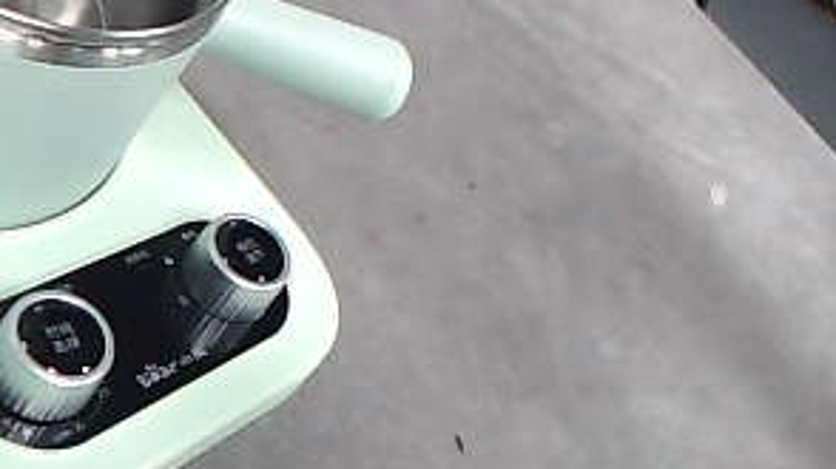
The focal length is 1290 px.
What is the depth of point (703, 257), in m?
0.748
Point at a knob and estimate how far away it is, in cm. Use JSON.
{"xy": [46, 362], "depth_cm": 36.6}
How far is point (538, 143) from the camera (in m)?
0.726
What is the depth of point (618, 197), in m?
0.738
